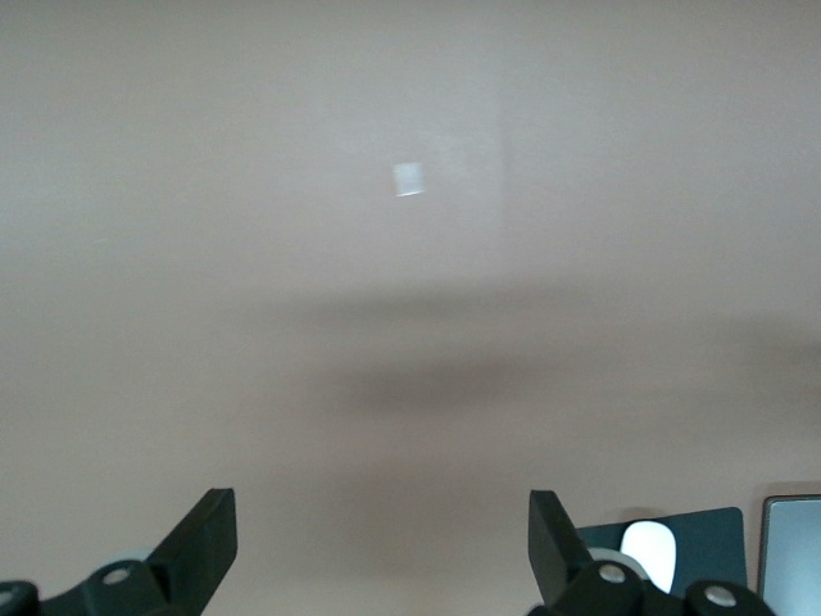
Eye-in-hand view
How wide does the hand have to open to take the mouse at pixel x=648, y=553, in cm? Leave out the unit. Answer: 6.5
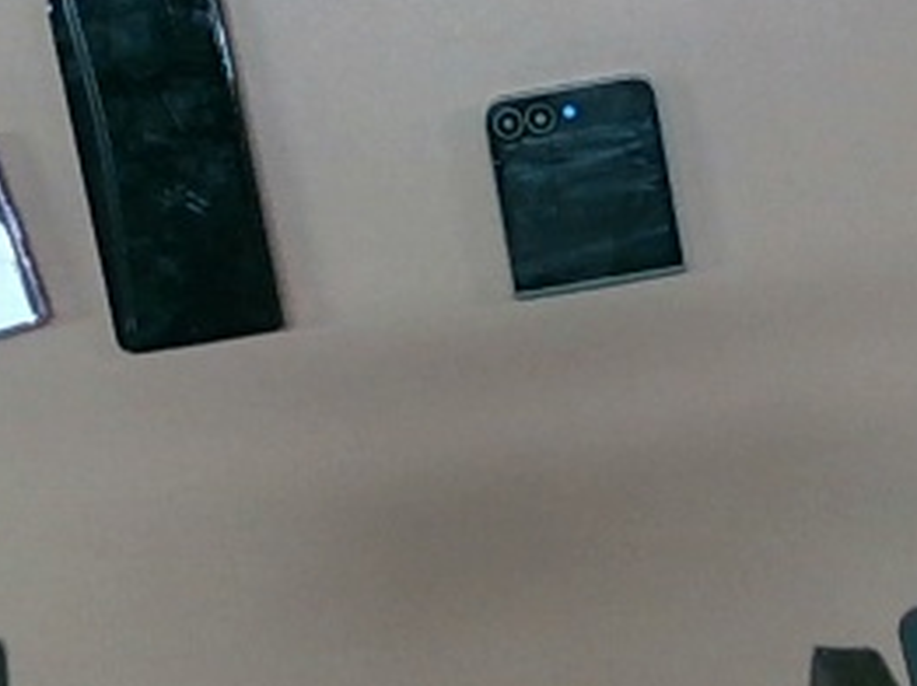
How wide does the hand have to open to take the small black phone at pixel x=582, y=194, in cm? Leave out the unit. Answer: 7.2
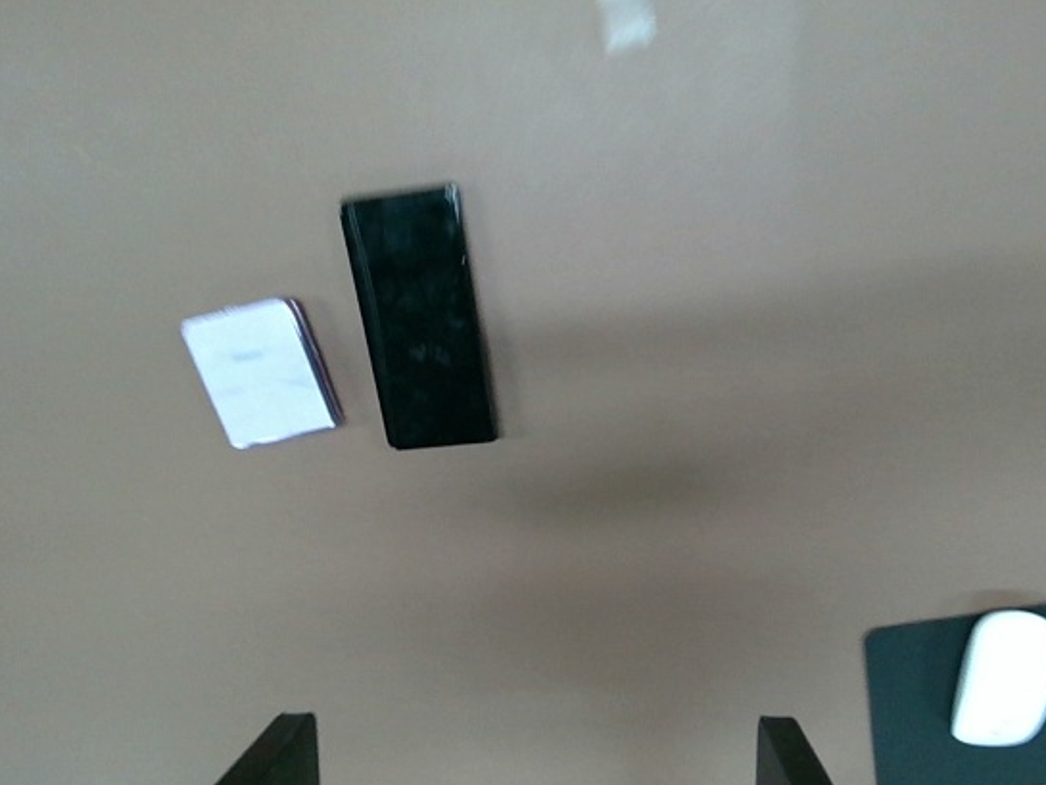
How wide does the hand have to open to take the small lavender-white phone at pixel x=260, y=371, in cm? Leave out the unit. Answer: 7.7
